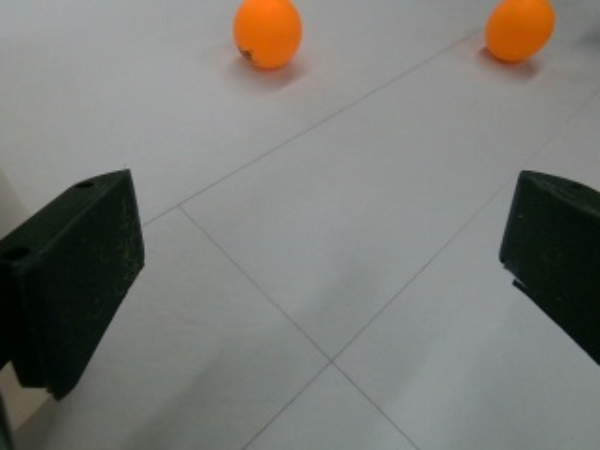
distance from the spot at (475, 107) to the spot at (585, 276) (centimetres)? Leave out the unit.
19.5
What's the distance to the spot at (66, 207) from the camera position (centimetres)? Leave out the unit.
7.4
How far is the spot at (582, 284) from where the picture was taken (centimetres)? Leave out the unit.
7.5
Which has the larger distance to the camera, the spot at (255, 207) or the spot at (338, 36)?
spot at (338, 36)
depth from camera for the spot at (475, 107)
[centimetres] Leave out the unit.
24.3
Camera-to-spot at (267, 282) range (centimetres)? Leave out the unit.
15.8
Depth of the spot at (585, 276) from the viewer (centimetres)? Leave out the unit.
7.4
